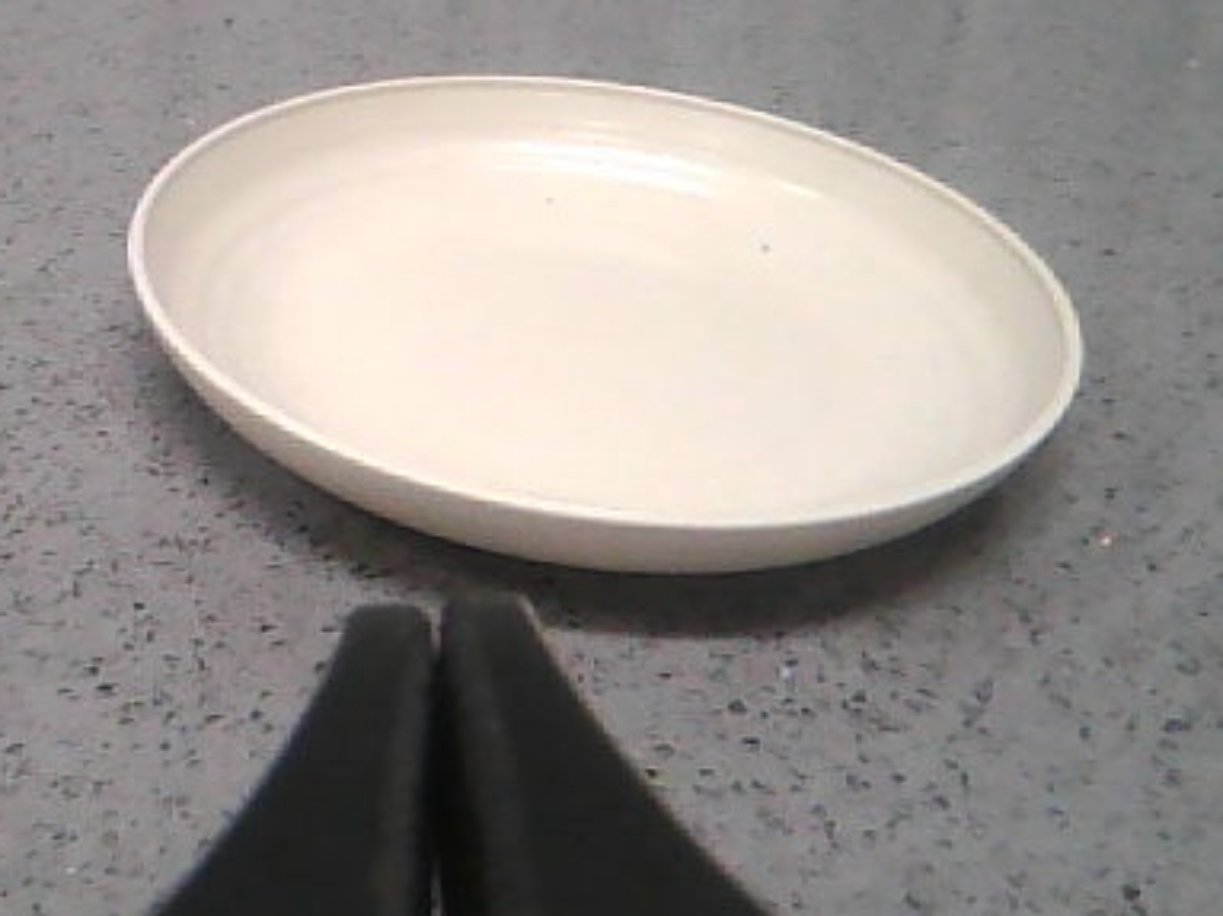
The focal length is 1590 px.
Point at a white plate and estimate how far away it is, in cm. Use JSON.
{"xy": [563, 320], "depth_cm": 35.4}
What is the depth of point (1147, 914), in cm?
22.6
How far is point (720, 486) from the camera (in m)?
0.302
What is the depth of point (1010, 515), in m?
0.309
